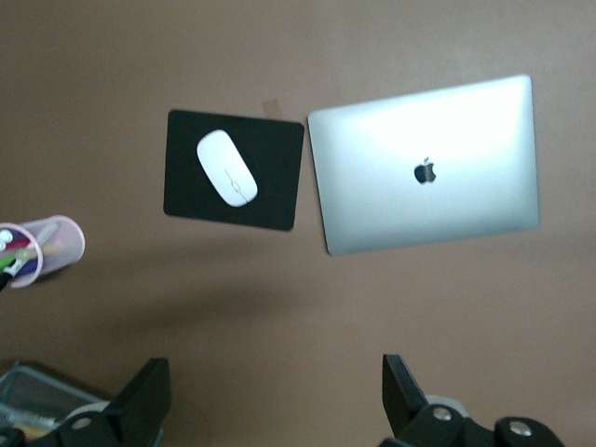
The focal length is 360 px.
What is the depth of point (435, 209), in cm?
51.7
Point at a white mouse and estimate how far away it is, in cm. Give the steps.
Location: (220, 158)
Opposite edges: (206, 135), (246, 204)
Size in the image = √((246 − 206)² + (204 − 135)²) = 80 px
True size ≈ 11.4 cm
Depth = focal length × true size ÷ size in the image = 360 × 11.4 ÷ 80 = 51.3 cm
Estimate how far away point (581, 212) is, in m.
0.504
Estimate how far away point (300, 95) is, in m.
0.514
